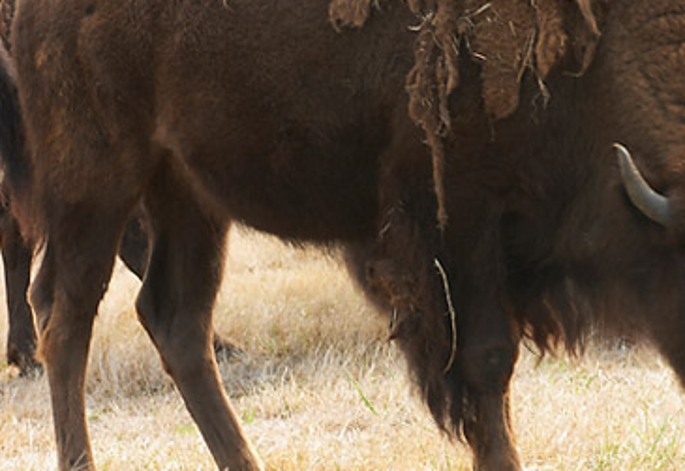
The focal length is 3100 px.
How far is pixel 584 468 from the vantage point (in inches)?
392

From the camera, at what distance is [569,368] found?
41.2ft

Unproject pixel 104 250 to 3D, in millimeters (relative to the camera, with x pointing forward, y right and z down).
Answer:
(9928, -761, 48)

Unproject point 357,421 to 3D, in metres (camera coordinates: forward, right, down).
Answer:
(11.56, 0.06, 0.69)

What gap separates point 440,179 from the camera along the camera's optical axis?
8.79 metres

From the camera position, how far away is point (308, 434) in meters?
11.3

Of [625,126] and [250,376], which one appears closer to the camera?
[625,126]

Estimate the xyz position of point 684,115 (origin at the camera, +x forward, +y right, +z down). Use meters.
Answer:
(8.54, 0.94, -0.33)

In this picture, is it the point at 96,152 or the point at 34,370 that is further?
the point at 34,370

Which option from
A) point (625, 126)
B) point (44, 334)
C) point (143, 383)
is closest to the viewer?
point (625, 126)

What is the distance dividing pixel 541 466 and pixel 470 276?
1288 millimetres

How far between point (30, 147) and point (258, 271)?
22.2 feet

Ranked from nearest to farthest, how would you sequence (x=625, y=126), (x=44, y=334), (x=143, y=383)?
(x=625, y=126) < (x=44, y=334) < (x=143, y=383)

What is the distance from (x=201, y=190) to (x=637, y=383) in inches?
112

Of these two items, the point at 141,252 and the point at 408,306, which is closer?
the point at 408,306

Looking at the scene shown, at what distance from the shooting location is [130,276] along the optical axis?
702 inches

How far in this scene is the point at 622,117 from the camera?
867cm

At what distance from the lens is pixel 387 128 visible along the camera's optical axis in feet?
29.6

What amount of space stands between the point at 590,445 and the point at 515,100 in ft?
6.51

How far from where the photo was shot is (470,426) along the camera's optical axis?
9200 millimetres

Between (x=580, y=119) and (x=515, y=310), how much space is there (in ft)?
2.23

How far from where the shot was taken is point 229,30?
9.24m

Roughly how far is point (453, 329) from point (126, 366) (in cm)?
466
